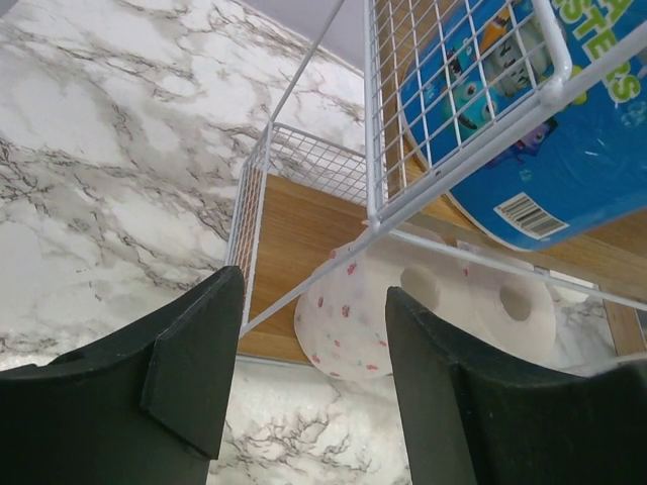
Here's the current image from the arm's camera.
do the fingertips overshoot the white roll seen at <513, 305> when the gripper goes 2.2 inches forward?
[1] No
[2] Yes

[1] No

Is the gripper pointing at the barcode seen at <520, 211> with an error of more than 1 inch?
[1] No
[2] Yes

[2] Yes

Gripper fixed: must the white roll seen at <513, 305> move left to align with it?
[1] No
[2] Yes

[2] Yes

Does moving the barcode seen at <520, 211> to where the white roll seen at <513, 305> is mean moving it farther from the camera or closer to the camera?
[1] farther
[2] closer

[1] farther

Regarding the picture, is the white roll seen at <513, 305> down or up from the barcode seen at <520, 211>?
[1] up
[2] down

[2] down

